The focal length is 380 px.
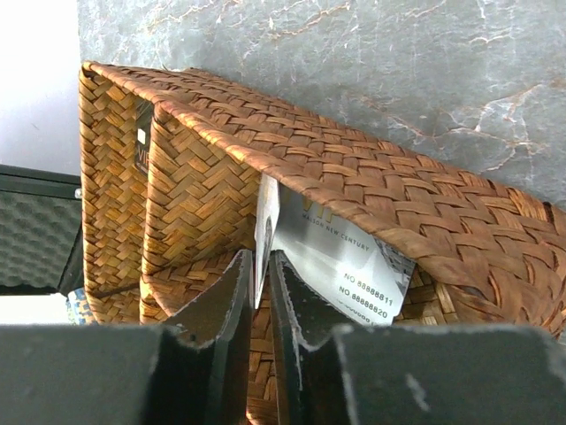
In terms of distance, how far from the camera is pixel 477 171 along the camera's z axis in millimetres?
145

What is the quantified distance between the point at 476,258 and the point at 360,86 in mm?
111

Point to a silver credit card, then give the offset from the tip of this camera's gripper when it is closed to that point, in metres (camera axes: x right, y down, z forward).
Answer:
[333,256], offset (0.030, 0.001, 0.016)

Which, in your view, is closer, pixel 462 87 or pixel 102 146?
pixel 462 87

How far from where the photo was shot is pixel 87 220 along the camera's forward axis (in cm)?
27.0

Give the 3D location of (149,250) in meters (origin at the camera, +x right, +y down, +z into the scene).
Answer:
(-0.067, 0.019, 0.188)

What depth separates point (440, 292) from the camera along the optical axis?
0.520 ft

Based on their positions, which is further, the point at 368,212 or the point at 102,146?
the point at 102,146

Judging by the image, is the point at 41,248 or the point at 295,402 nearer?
the point at 295,402

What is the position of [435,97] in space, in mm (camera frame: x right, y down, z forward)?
(60, -45, 152)

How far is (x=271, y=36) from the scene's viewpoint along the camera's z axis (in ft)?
0.70

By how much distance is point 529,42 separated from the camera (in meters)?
0.13

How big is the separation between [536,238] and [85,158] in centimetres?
25.0

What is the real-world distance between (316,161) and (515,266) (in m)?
0.06

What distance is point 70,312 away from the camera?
513 millimetres

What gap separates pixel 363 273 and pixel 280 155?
0.06 meters

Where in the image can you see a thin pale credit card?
(266, 212)

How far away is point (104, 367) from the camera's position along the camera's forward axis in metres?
0.03

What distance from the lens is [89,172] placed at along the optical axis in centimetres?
25.5
